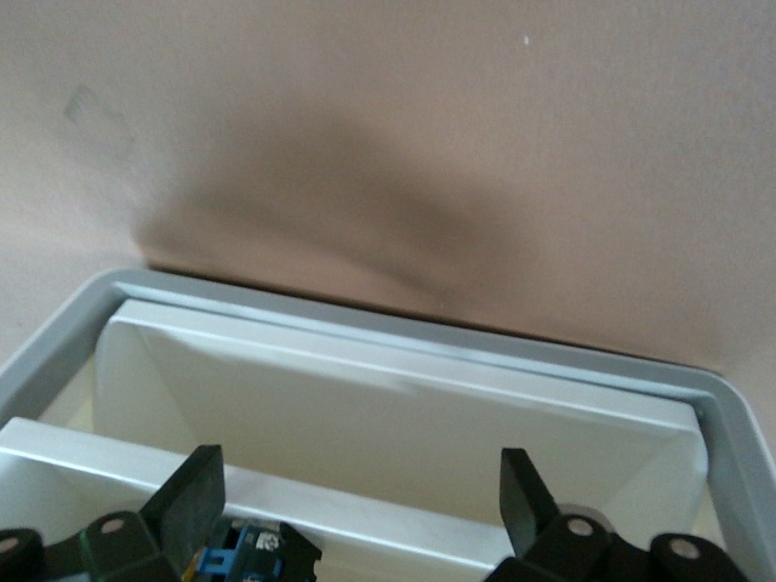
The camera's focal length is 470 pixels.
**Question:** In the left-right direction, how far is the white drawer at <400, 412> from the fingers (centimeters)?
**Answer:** Maybe 1.4 centimeters right.

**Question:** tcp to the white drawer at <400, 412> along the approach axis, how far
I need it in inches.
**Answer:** Approx. 2.4 inches.

